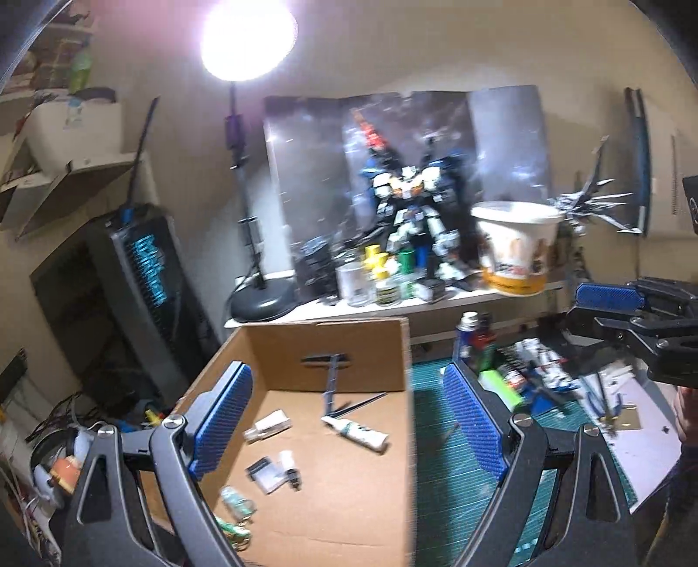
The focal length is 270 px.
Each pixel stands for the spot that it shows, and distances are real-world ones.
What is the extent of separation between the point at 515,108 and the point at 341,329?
1.796 ft

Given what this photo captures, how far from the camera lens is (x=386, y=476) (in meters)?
0.300

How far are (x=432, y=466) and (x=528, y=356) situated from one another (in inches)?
10.73

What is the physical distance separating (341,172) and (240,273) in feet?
1.054

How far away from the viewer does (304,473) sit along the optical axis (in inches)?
12.49

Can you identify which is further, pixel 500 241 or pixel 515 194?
pixel 515 194

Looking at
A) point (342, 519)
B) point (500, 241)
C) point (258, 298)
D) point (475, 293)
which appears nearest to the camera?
point (342, 519)

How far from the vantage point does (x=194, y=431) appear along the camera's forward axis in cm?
6.5

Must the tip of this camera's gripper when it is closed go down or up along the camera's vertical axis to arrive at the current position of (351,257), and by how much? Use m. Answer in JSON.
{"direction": "up", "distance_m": 0.092}

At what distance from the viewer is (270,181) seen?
1.667 feet

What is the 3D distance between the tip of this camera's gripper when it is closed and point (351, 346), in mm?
287

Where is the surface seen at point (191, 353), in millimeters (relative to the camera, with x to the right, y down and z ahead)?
(-310, 121, 461)

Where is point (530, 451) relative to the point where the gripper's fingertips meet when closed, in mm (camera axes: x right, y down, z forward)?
(52, 10, -77)

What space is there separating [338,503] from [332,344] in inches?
9.49

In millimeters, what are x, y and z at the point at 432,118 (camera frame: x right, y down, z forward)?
(173, -358, 451)

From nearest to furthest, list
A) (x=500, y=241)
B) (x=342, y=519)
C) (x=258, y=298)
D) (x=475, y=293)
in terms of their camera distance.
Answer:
(x=342, y=519)
(x=500, y=241)
(x=475, y=293)
(x=258, y=298)

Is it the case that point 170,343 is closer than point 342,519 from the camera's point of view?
No

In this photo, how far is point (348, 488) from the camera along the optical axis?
0.290m

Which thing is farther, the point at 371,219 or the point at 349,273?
the point at 371,219

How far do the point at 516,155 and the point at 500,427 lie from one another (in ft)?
1.835

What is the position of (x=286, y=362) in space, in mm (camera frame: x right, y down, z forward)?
(-106, 120, 447)

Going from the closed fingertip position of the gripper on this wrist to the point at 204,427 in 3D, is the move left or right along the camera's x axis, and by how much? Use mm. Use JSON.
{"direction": "left", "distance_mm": 44}

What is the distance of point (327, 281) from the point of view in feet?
1.563

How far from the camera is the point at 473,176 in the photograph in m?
0.492

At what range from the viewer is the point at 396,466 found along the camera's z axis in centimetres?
31.3

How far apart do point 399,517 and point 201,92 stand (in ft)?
2.755

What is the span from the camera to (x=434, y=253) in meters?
0.454
